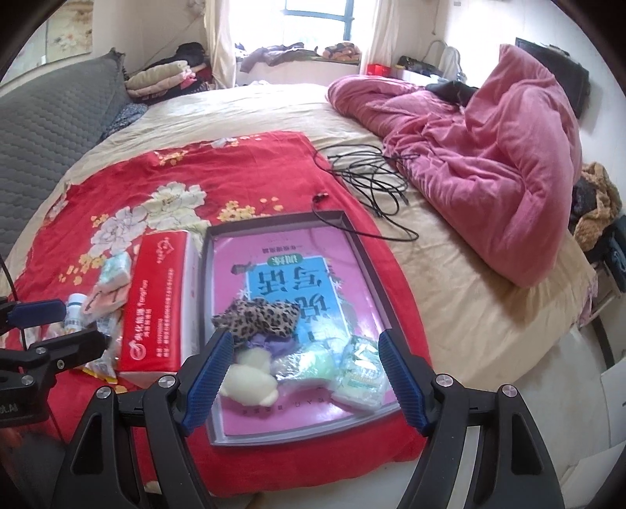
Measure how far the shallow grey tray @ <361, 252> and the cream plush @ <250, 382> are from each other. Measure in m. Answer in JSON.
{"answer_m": 0.229}

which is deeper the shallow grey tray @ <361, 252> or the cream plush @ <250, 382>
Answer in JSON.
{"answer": "shallow grey tray"}

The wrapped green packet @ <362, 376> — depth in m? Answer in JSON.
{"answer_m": 0.226}

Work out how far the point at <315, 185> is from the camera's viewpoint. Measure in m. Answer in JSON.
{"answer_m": 0.488}

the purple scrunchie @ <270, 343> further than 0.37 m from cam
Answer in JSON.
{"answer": false}

